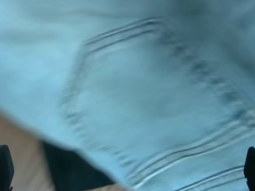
> what's the forward distance to the stitched back pocket at (160, 94) from the fingertips along the approach axis
[inches] Use a full sentence.
The approach depth from the fingertips to the stitched back pocket at (160, 94) is about 4.2 inches.
> Is the gripper pointing at the stitched back pocket at (160, 94) tightly enough, meaning within 0.8 inches?
No
